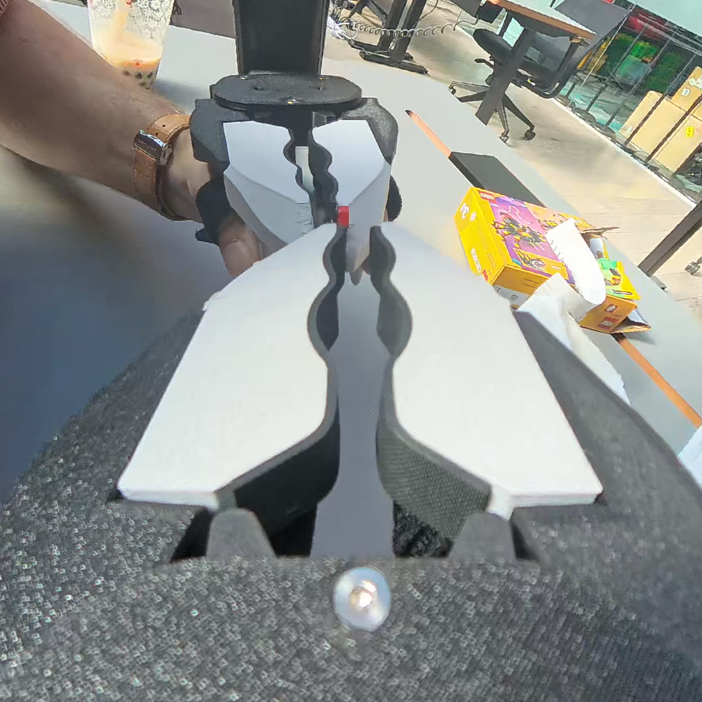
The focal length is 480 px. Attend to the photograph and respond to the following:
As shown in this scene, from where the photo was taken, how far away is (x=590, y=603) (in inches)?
2.14

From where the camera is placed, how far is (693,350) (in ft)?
1.771

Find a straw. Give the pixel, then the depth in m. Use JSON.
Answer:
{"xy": [123, 4], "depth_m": 0.395}

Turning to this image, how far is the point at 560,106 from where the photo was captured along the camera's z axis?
4068 mm

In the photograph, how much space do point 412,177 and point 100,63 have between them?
36.3cm

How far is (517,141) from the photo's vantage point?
296.7 cm

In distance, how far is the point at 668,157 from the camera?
368.3 cm

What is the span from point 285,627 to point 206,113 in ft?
0.681

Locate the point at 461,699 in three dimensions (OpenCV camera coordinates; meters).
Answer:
(0.010, 0.030, 0.049)

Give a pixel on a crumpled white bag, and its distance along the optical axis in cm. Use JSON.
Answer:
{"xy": [569, 319], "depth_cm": 33.5}

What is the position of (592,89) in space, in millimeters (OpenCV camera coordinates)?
(2184, -2390, 3906)

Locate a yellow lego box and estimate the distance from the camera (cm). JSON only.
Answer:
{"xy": [519, 251], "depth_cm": 44.9}

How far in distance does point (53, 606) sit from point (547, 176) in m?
3.120

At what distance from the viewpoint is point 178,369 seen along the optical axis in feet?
0.272

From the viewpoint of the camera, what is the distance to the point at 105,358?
0.294 m

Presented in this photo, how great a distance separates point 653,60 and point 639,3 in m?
0.460

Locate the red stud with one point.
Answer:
(344, 216)

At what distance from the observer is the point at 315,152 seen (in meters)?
0.188
